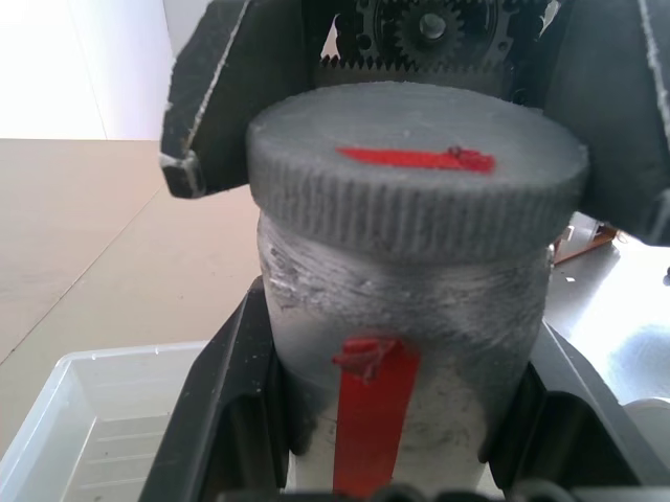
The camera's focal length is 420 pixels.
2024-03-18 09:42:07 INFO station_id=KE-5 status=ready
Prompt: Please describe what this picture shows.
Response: A dark gripper is positioned around a translucent container with a grey ridged cap and red markings, with a clear plastic bin and a light brown surface behind it.

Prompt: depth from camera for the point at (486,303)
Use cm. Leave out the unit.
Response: 5.4

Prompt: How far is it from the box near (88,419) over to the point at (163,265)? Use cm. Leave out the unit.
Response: 17.5

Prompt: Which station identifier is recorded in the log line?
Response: The recorded station identifier is KE-5.

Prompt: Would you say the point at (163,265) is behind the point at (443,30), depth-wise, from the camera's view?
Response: Yes.

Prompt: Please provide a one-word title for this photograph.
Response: Container

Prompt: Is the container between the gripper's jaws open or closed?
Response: Closed, with its cap on.

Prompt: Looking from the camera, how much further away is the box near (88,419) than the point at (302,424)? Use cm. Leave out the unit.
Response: 16.6

